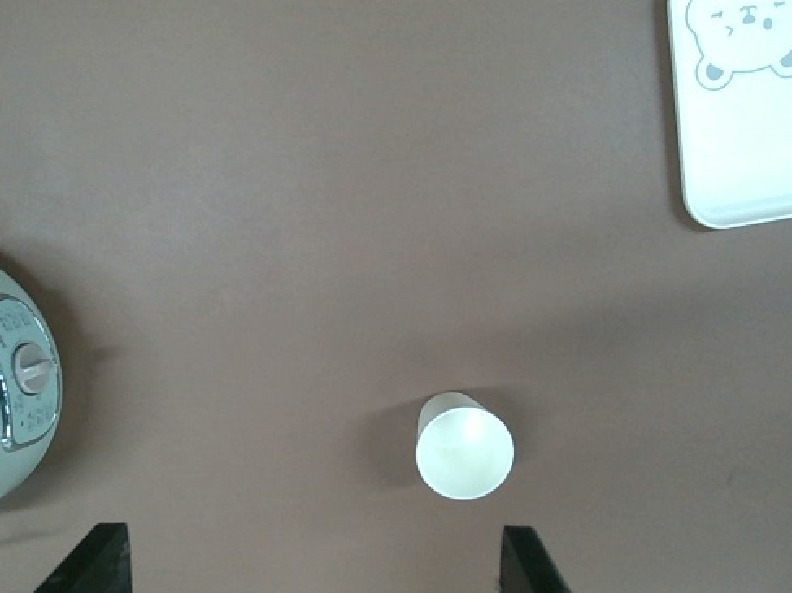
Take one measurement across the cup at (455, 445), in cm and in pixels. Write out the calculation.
Physical span ≈ 7.4 cm
Edges: (417, 445), (513, 445)
Apparent span = 513 − 417 = 96 px
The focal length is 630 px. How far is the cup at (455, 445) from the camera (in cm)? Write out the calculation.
Depth = focal length × physical span ÷ apparent span = 630 × 7.4 ÷ 96 = 48.6 cm
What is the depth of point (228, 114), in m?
0.54
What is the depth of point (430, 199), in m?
0.55
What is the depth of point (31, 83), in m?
0.53
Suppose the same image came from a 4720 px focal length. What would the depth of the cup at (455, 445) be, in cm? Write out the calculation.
Depth = focal length × physical span ÷ apparent span = 4720 × 7.4 ÷ 96 = 363.8 cm
